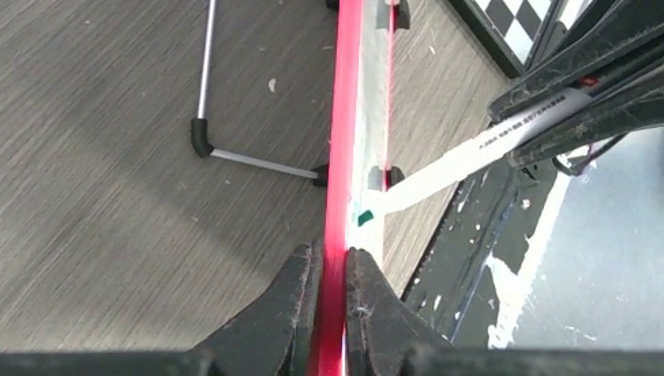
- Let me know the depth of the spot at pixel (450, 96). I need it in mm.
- 552 mm
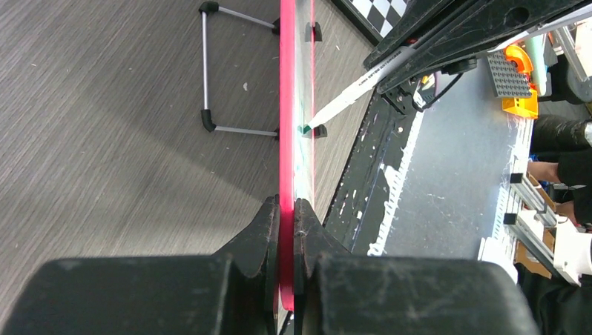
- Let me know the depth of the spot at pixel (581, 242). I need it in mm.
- 878 mm
